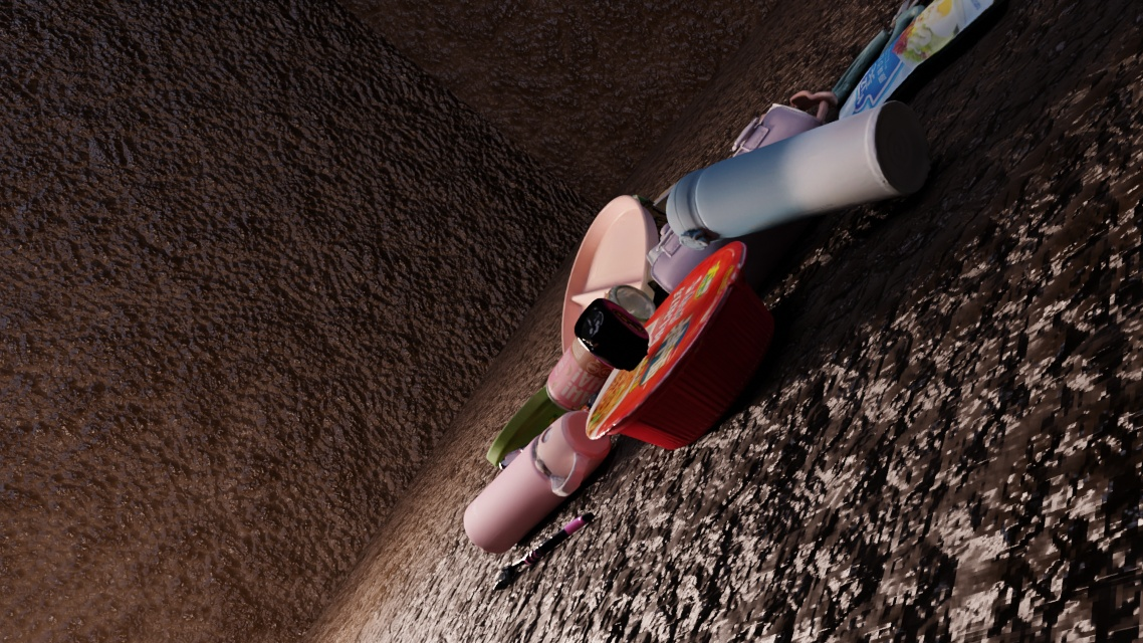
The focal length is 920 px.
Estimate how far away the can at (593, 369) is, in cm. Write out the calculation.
Edges: (635, 287), (562, 408)
Real size parallel to the image plane ≈ 14.6 cm
Size in pixels = sqrt((635 - 562)^2 + (408 - 287)^2) = 141 px
Distance = focal length * real size / size in pixels = 920 * 14.6 / 141 = 95.3 cm
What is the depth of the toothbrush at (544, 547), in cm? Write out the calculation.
Edges: (493, 586), (590, 511)
Real size parallel to the image plane ≈ 11.2 cm
Size in pixels = sqrt((590 - 493)^2 + (586 - 511)^2) = 123 px
Distance = focal length * real size / size in pixels = 920 * 11.2 / 123 = 83.8 cm
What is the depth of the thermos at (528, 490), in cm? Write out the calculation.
Edges: (482, 549), (608, 437)
Real size parallel to the image plane ≈ 16.9 cm
Size in pixels = sqrt((608 - 482)^2 + (549 - 437)^2) = 169 px
Distance = focal length * real size / size in pixels = 920 * 16.9 / 169 = 92.0 cm
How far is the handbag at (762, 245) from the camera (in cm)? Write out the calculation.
Edges: (815, 114), (664, 292)
Real size parallel to the image plane ≈ 21.7 cm
Size in pixels = sqrt((815 - 664)^2 + (292 - 114)^2) = 233 px
Distance = focal length * real size / size in pixels = 920 * 21.7 / 233 = 85.7 cm
